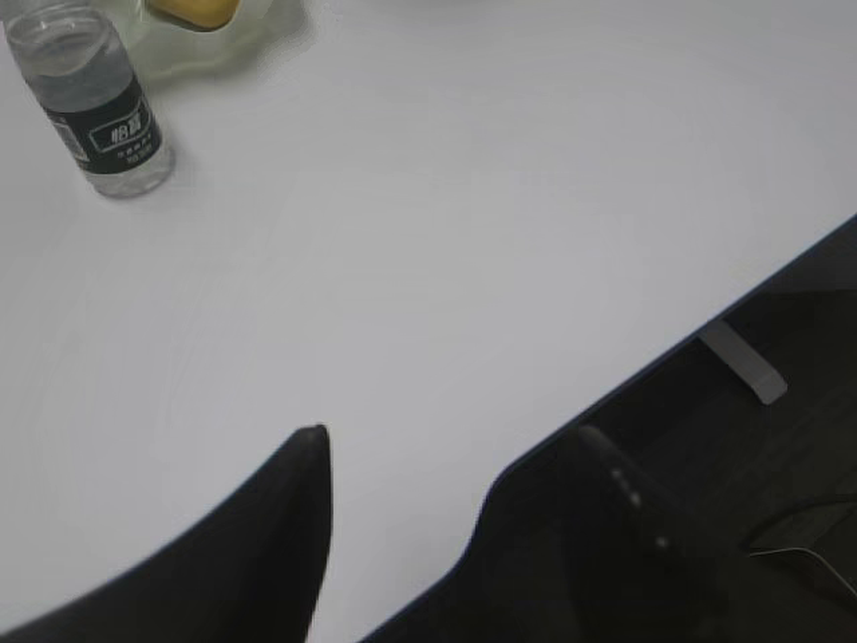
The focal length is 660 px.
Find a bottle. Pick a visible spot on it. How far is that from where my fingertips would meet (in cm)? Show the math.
Where the fingertips would meet: at (440, 471), depth ≈ 12.0 cm
Bottle: at (70, 54), depth ≈ 37.5 cm
Forward = object depth − fingertip depth = 37.5 − 12.0 = 25.5 cm
Right of the fingertips ≈ -20.4 cm
Down from the fingertips ≈ -16.9 cm
Total distance = √(forward² + right² + down²) = √(25.5² + (-20.4)² + (-16.9)²) = 36.8 cm
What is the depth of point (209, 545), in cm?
8.0
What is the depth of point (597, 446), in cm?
10.7
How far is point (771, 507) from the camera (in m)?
1.00
